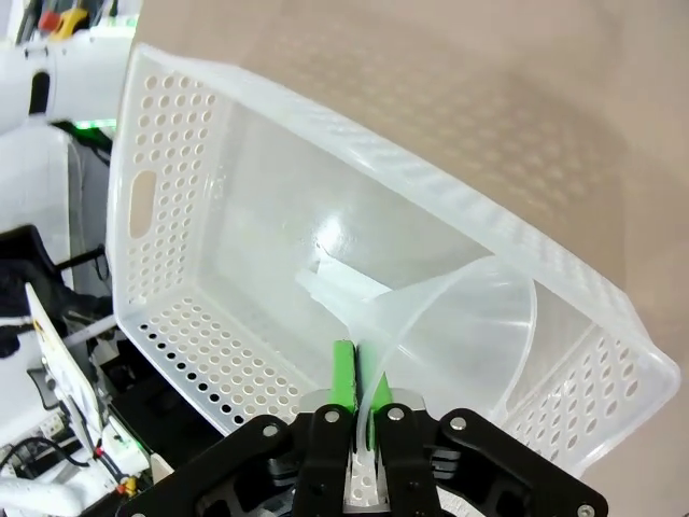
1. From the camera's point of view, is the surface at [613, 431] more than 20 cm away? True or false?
false
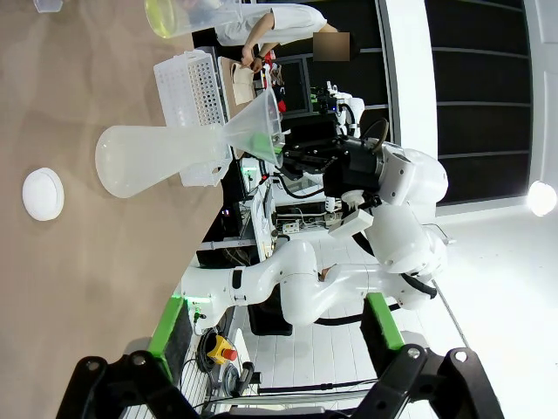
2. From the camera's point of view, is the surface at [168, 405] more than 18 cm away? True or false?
false
